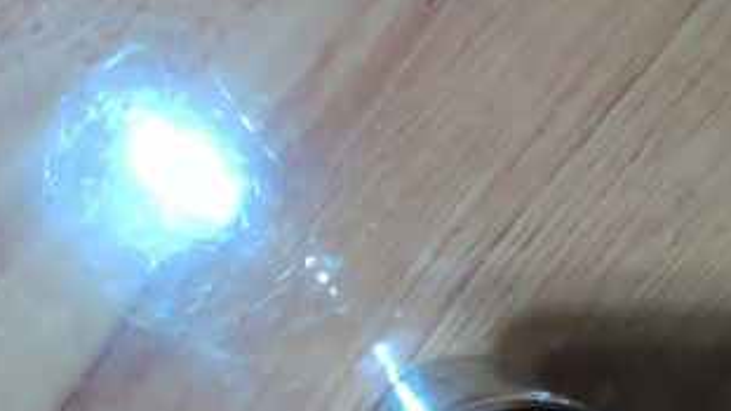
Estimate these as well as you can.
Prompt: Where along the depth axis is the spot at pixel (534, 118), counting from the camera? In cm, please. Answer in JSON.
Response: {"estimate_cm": 32.2}

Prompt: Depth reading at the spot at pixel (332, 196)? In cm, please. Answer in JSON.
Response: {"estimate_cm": 31.8}

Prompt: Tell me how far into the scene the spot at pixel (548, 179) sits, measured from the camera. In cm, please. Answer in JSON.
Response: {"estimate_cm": 32.1}

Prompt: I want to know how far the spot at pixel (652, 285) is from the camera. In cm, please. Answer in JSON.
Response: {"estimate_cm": 32.1}

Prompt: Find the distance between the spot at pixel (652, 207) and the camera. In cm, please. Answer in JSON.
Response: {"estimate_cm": 32.2}

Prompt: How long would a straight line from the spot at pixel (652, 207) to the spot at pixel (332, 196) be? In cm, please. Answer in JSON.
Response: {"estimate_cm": 9.6}

